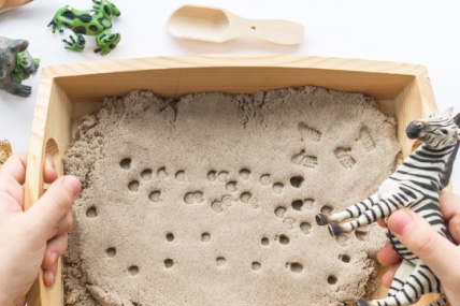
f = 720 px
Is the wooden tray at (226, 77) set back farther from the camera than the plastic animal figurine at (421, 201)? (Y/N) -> Y
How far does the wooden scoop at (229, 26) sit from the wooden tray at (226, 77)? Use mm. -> The estimated distance from the wooden scoop at (229, 26) to the wooden tray at (226, 77) is 66 millimeters.
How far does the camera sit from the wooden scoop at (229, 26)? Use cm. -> The distance from the camera to the wooden scoop at (229, 26) is 53.1 centimeters.
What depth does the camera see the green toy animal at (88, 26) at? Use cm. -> Measured from the camera, the green toy animal at (88, 26) is 51.8 centimeters away.
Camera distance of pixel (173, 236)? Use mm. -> The distance from the camera to pixel (173, 236) is 490 millimeters.
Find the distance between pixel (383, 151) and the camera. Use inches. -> Pixel (383, 151) sits 19.0 inches from the camera.
